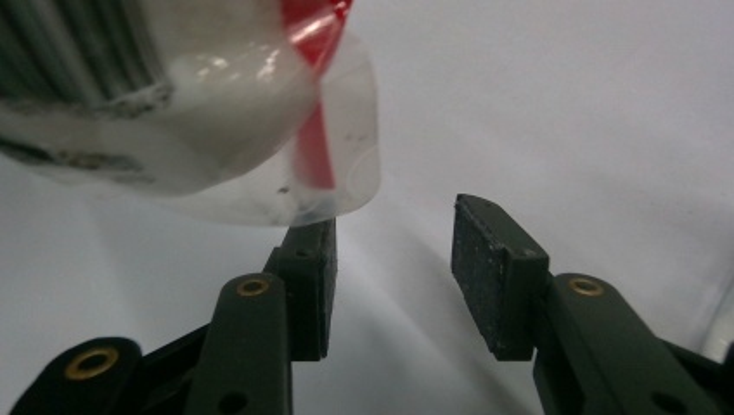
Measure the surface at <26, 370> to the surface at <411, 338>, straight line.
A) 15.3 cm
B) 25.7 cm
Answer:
A
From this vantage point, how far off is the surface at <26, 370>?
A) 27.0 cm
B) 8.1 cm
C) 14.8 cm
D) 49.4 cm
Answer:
C
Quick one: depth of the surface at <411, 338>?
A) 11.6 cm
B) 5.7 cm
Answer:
A
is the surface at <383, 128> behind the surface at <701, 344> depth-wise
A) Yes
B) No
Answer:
A
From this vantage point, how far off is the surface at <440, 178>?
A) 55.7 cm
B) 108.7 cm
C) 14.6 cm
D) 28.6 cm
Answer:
C
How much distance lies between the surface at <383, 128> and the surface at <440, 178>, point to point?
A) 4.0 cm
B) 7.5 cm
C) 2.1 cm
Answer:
A
